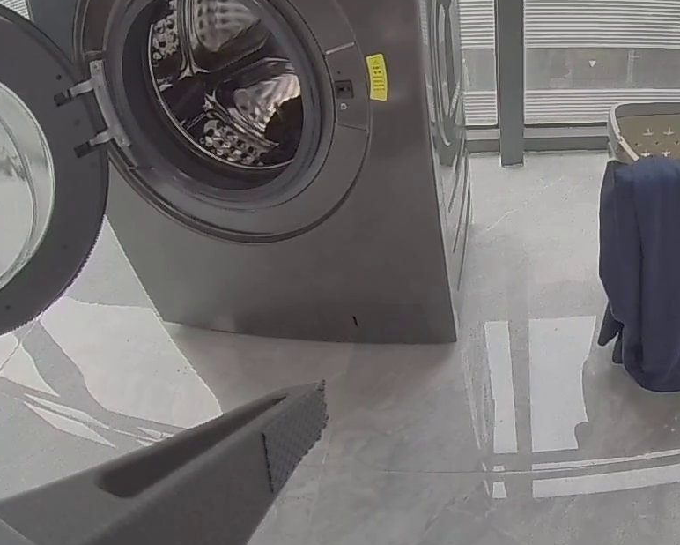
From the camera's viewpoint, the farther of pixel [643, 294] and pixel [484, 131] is pixel [484, 131].
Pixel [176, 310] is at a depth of 93.5 cm.
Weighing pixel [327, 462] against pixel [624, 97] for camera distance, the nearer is pixel [327, 462].
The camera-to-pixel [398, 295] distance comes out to 72.4 cm.
